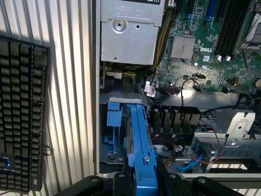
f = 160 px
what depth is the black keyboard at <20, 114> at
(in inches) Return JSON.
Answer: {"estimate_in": 14.1}
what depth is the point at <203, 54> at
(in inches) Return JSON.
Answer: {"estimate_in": 13.1}
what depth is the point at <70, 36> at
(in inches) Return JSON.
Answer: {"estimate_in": 12.8}
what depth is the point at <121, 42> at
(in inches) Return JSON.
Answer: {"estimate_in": 7.1}
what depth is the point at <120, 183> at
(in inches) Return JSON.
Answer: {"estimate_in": 3.4}
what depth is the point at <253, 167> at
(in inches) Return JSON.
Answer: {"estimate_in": 13.8}
